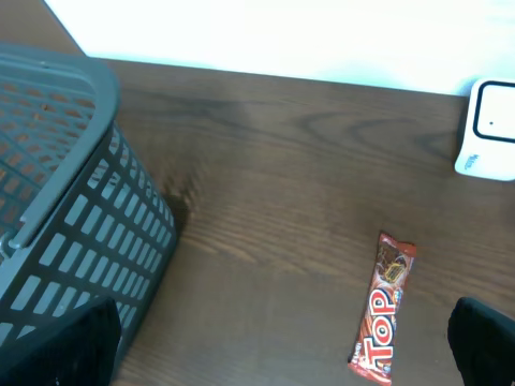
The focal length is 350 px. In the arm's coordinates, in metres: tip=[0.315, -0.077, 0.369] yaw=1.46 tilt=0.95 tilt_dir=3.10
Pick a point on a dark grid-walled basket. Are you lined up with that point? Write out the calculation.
Dark grid-walled basket: at (56, 237)
Where the gripper would land if lowered straight down: (309, 365)
Offset right in the picture ≈ -0.195 m
Offset up in the picture ≈ 0.083 m
Picture right, in the arm's axes = (cos(yaw), sin(yaw)) = (cos(1.46), sin(1.46)) = (0.111, 0.994)
Picture up, in the arm's axes = (-sin(yaw), cos(yaw)) = (-0.994, 0.111)
Move = offset right · picture right + offset up · picture up = -0.195 · (0.111, 0.994) + 0.083 · (-0.994, 0.111) = (-0.104, -0.185) m
New position = tip + move = (0.315, -0.077) + (-0.104, -0.185) = (0.211, -0.262) m
Length of the move = √((-0.104)² + (-0.185)²) = 0.212 m
Lined up (within 0.02 m)? 0.212 ≥ 0.02, so no
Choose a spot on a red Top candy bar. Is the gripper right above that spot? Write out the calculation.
Red Top candy bar: at (372, 352)
Where the gripper would land if lowered straight down: (309, 365)
Offset right in the picture ≈ 0.076 m
Offset up in the picture ≈ 0.012 m
Picture right, in the arm's axes = (cos(yaw), sin(yaw)) = (cos(1.46), sin(1.46)) = (0.111, 0.994)
Picture up, in the arm's axes = (-sin(yaw), cos(yaw)) = (-0.994, 0.111)
Move = offset right · picture right + offset up · picture up = 0.076 · (0.111, 0.994) + 0.012 · (-0.994, 0.111) = (-0.003, 0.077) m
New position = tip + move = (0.315, -0.077) + (-0.003, 0.077) = (0.312, 0.000) m
Length of the move = √((-0.003)² + 0.077²) = 0.077 m
Lined up (within 0.02 m)? 0.077 ≥ 0.02, so no
